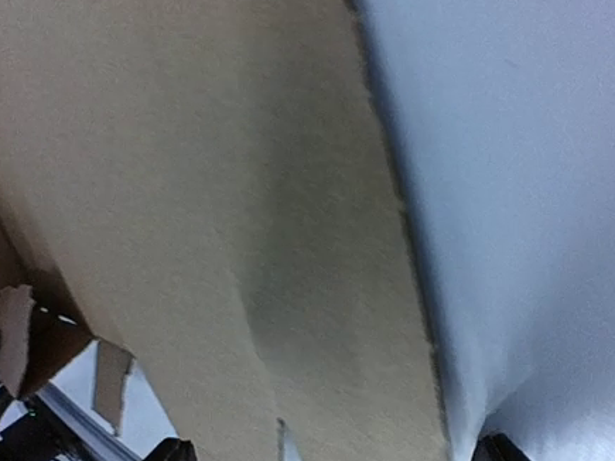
For this image, is the camera closer to pixel (x=332, y=248) or not, when compared with pixel (x=348, y=419)? Yes or no?
Yes
For this image, is the camera closer to pixel (x=337, y=28) or not, when compared with pixel (x=192, y=400)? Yes or no?
Yes
For this image, is the camera closer to pixel (x=61, y=376) or not, when compared with pixel (x=386, y=58)? Yes or no?
No
Camera-to-pixel (x=420, y=287) range? Answer in mm. Reply in plain English.
Looks like 84 millimeters.
Using depth, how far is pixel (x=348, y=419) from pixel (x=337, y=28)? Answer in mm. Reply in plain English.
It's about 90 millimeters.
